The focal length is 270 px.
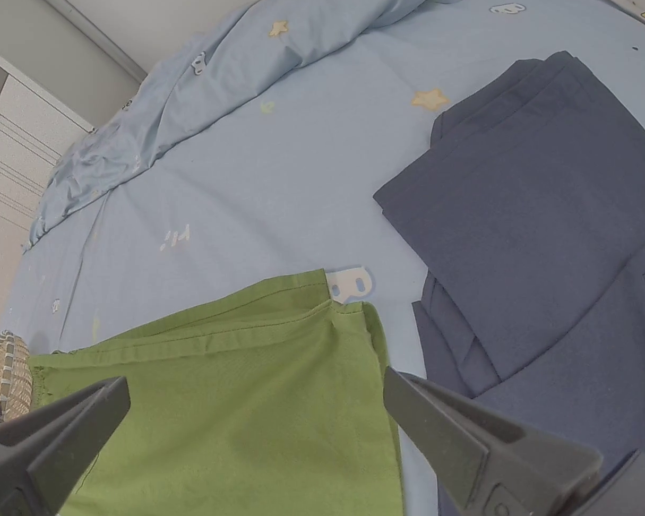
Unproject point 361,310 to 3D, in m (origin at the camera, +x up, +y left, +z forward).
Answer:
(-0.034, -0.026, 0.181)

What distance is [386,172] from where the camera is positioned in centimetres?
23.9

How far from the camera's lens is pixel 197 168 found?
36.7 centimetres

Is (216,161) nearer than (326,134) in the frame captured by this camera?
No

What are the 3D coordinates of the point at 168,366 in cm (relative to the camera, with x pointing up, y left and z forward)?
(-10.1, 13.5, 21.4)

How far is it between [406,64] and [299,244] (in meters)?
0.25

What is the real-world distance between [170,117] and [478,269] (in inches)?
20.27

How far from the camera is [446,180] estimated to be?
8.06 inches

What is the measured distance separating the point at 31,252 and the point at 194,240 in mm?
1052

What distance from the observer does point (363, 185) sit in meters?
0.24

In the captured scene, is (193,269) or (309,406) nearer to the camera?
(309,406)

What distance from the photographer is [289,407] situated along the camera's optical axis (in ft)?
0.58

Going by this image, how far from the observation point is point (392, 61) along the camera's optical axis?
0.30 m

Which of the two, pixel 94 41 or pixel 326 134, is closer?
pixel 326 134

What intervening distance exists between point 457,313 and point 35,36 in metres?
1.66

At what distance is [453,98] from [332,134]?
128mm

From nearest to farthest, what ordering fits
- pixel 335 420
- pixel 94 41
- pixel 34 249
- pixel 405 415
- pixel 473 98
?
pixel 405 415 < pixel 335 420 < pixel 473 98 < pixel 34 249 < pixel 94 41

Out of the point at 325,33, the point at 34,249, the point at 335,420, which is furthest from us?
the point at 34,249

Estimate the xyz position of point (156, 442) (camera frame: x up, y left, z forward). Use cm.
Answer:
(-16.9, 13.6, 18.7)

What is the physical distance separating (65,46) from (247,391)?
1.62 metres

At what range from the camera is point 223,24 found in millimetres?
426

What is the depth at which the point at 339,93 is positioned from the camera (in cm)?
30.9

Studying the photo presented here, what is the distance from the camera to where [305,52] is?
34.8 centimetres
